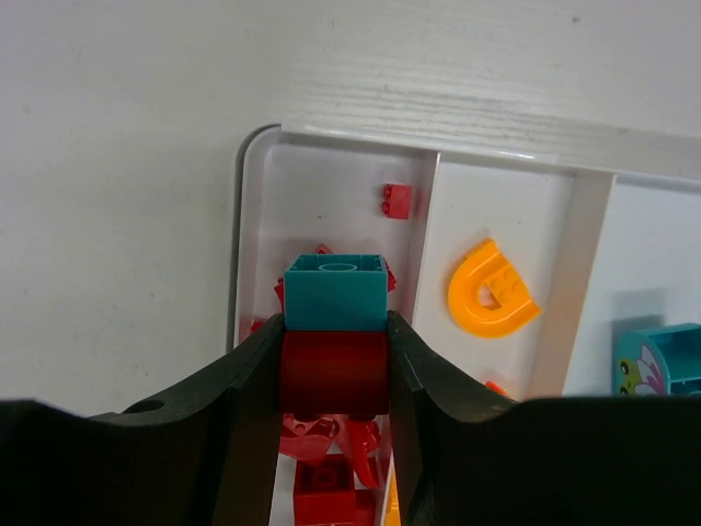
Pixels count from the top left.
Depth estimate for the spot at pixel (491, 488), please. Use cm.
About 3.8 cm.
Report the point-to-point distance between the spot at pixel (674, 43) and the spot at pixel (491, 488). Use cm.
Just about 26.0 cm.
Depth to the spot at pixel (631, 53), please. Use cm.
Looks like 21.0 cm.
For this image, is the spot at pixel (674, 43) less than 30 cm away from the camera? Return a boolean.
True
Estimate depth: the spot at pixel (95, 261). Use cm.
Close to 22.5 cm.
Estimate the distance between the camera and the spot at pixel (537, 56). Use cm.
Maybe 20.9 cm.
